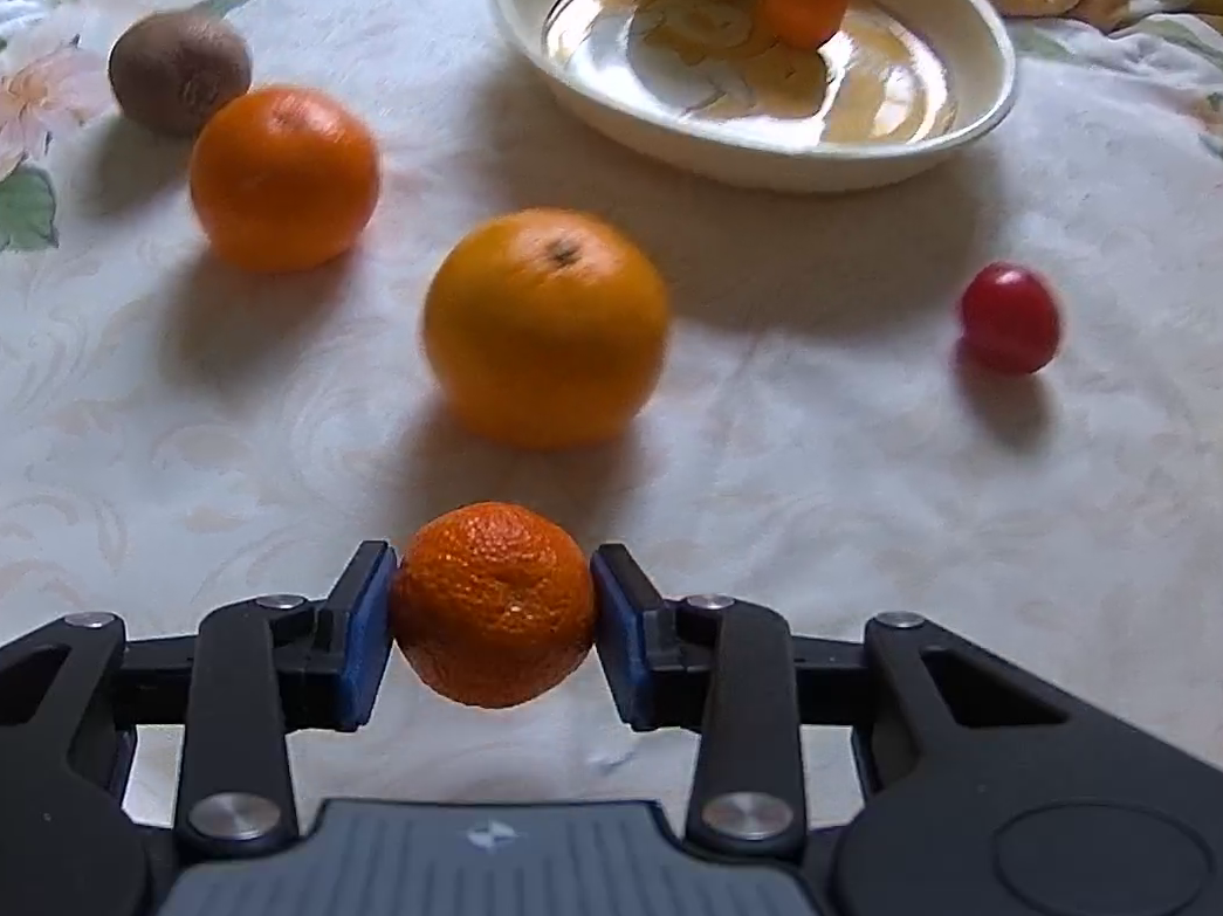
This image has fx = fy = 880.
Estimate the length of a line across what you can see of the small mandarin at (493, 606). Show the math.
Actual size: about 3.2 cm
Edge pixels: (485, 709), (503, 503)
Apparent size = sqrt((503 - 485)^2 + (709 - 503)^2) = 207 px
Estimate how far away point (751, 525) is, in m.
0.20
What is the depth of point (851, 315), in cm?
23.6
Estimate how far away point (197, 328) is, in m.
0.24
